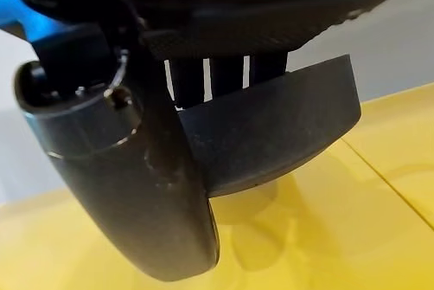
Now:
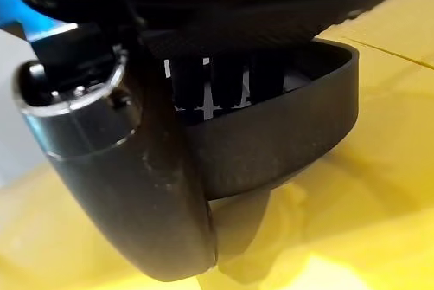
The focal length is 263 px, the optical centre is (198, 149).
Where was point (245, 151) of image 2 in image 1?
moved
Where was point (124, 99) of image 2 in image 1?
on the gripper
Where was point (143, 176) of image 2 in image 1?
on the gripper
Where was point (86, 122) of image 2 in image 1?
on the gripper
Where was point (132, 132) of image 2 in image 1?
on the gripper
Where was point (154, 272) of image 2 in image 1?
on the gripper
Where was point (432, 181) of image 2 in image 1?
out of view
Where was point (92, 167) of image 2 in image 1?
on the gripper
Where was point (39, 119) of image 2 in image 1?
on the gripper
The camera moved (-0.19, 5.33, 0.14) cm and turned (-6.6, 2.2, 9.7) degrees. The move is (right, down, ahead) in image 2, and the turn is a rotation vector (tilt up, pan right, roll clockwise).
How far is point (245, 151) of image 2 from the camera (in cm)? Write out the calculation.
Same point in image 1: it moved, so can't triangulate
Depth by eye ~ 8.1 cm
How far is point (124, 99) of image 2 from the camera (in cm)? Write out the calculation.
Same point in image 1: it moves with the camera, so can't triangulate
Depth by eye ~ 5.7 cm
